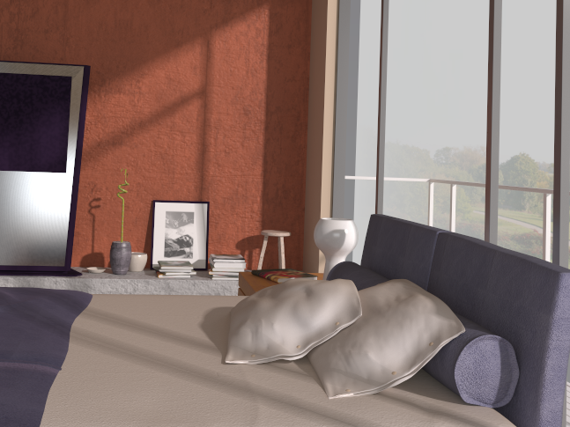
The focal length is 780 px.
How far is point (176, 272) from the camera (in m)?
6.01
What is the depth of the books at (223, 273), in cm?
603.0
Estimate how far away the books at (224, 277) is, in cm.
604.6
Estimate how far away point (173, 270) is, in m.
6.00
